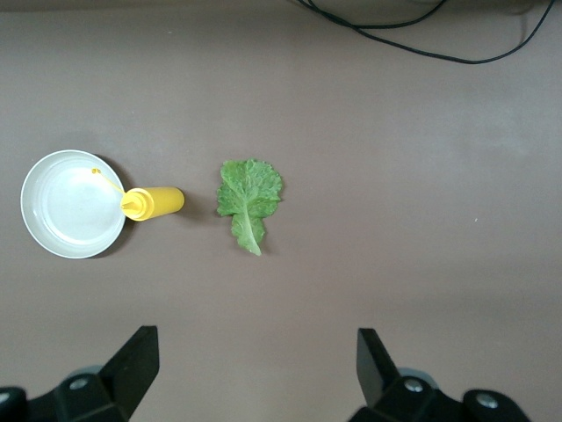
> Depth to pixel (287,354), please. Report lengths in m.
0.638 m
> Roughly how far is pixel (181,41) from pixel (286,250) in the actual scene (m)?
0.418 m
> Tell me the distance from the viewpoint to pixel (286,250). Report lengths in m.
0.623 m
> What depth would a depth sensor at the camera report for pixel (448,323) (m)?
0.617 m
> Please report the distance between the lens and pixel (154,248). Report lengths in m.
0.636 m
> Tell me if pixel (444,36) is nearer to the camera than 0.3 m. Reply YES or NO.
NO
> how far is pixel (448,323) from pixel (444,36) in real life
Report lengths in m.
0.507 m
